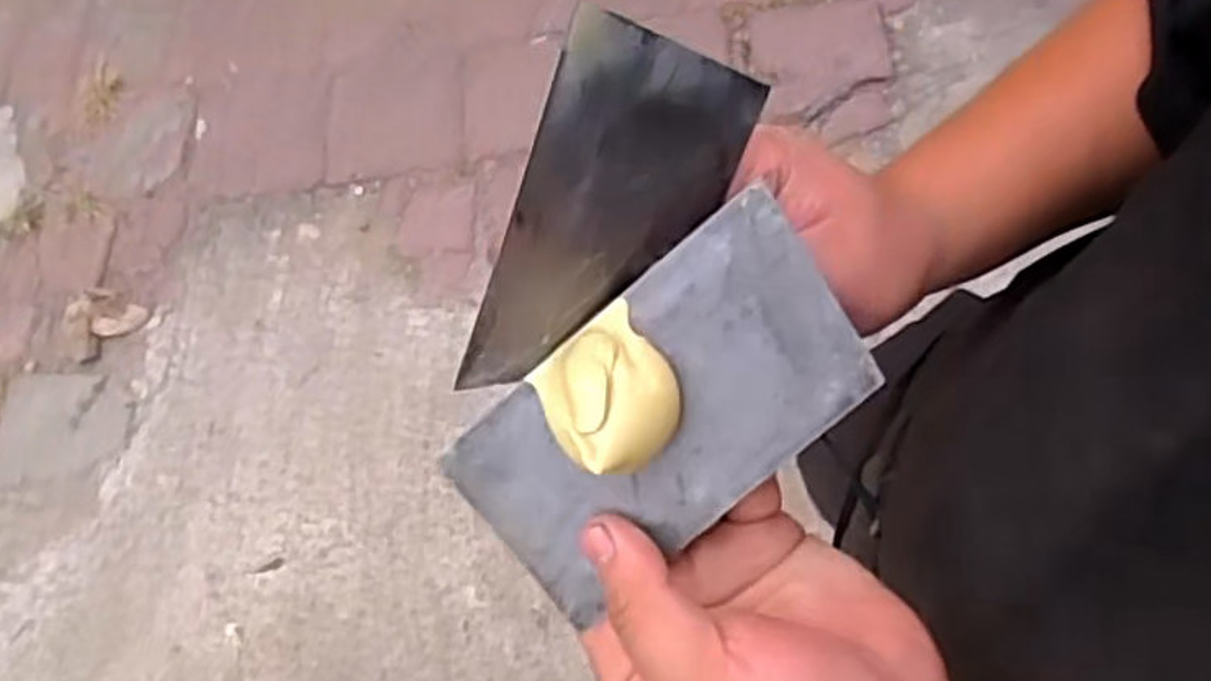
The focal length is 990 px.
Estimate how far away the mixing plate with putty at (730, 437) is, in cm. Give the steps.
Endpoints: (506, 548), (824, 278)
Real size ≈ 13.1 cm
Apparent size = sqrt((824 - 506)^2 + (548 - 278)^2) = 417 px
Depth = focal length * real size / apparent size = 990 * 13.1 / 417 = 31.1 cm
